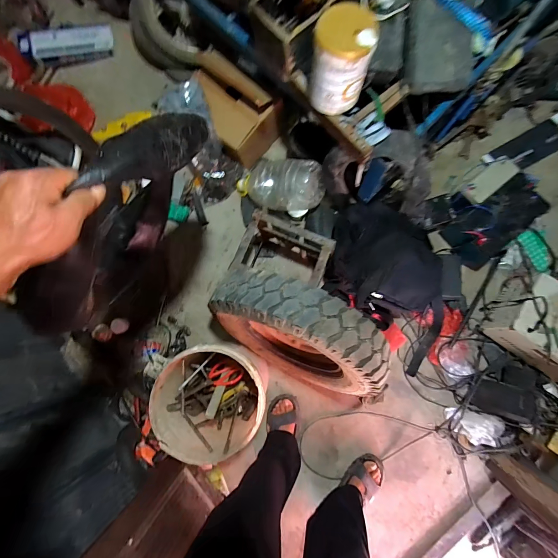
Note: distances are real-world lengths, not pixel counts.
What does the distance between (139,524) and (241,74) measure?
1.334 m

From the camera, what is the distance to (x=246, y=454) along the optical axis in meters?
1.127

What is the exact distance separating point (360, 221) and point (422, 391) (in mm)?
641

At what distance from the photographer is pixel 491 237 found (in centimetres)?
101.6

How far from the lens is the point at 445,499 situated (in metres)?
1.060

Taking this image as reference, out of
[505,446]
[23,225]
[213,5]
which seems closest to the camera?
[23,225]

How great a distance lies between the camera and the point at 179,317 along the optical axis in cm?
120.4

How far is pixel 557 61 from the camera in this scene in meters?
1.139

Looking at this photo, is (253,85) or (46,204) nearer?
(46,204)

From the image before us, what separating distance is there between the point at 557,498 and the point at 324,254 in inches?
33.33

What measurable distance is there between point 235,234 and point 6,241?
0.945m

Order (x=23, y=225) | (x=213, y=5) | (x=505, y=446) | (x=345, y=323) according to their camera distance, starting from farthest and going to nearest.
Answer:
1. (x=505, y=446)
2. (x=213, y=5)
3. (x=345, y=323)
4. (x=23, y=225)

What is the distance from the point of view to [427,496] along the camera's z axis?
1.072 metres

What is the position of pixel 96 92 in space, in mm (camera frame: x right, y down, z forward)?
(-799, -820, 1315)

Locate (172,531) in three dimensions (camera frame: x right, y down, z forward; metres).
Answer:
(-0.288, 0.684, 0.839)

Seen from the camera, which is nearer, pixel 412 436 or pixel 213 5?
pixel 213 5

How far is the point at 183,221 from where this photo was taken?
122.1cm

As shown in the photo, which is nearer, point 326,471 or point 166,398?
point 166,398

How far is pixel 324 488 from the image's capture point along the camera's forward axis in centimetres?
110.8

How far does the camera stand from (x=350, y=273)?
1.035m

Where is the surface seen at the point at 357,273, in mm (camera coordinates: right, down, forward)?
(262, -21, 1013)

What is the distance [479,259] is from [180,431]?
114.9cm

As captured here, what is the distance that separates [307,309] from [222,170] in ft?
2.352
